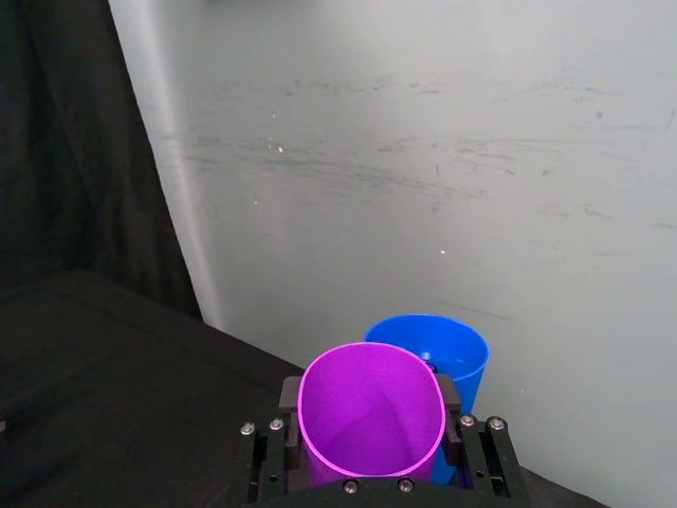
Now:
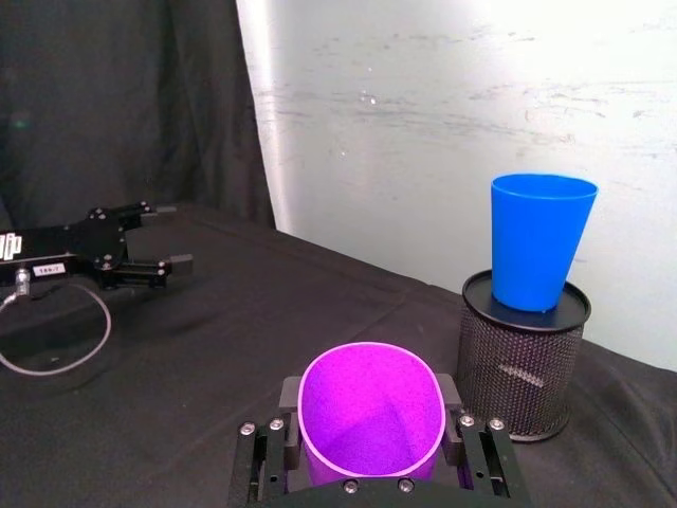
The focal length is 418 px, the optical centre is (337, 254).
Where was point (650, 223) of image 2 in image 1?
[567, 282]
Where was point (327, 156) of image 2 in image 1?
[239, 205]
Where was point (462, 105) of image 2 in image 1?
[372, 157]
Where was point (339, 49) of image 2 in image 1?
[240, 93]
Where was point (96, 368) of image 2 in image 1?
out of view
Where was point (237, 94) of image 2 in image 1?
[132, 143]
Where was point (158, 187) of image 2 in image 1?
[41, 256]
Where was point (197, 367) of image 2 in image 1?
out of view
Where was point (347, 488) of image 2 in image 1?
on the gripper
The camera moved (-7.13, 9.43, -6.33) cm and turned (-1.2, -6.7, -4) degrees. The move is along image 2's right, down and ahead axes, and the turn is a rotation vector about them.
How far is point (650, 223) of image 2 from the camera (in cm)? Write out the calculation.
In image 1: (567, 282)
Lens distortion: small
Without the rotation = (567, 282) rotated by (1.2, 6.7, 4) degrees = (632, 294)
Parallax in y = 294 − 223 = 71 px
Pixels from centre = 294 − 254 = 40 px
Depth = (focal length × move down − pixels from centre × move ahead) / parallax = (418 × 9.43 − 40 × (-6.33)) / 71 = (3941.74 − (-253.2)) / 71 = 4194.94 / 71 = 59.1 cm
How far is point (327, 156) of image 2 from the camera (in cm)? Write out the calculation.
In image 1: (239, 205)
Lens distortion: small
Without the rotation = (239, 205) rotated by (1.2, 6.7, 4) degrees = (293, 192)
Parallax in y = 192 − 156 = 36 px
Pixels from centre = 192 − 254 = -62 px
Depth = (focal length × move down − pixels from centre × move ahead) / parallax = (418 × 9.43 − (-62) × (-6.33)) / 36 = (3941.74 − 392.46) / 36 = 3549.28 / 36 = 98.6 cm
